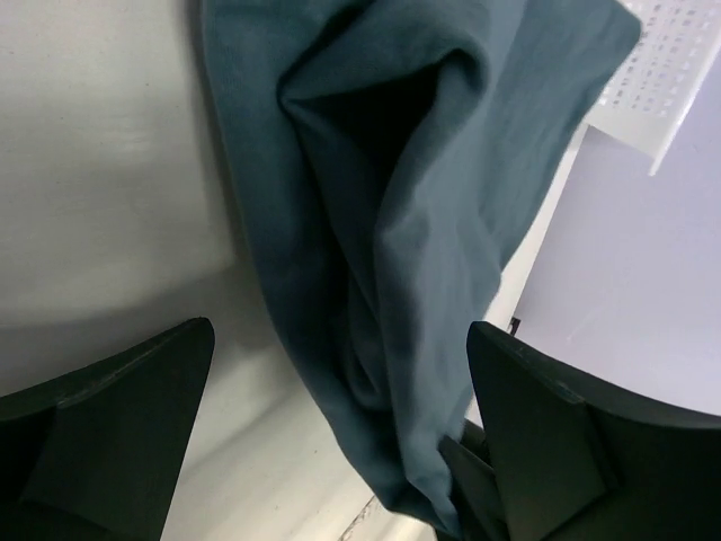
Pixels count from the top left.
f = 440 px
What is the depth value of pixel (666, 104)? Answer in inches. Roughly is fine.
16 in.
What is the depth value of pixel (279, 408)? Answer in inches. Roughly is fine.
9 in.
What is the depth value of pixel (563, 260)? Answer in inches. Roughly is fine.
31 in.
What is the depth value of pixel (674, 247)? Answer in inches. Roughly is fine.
27 in.
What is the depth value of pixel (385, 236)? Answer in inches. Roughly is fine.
5 in.
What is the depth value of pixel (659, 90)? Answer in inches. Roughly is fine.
16 in.
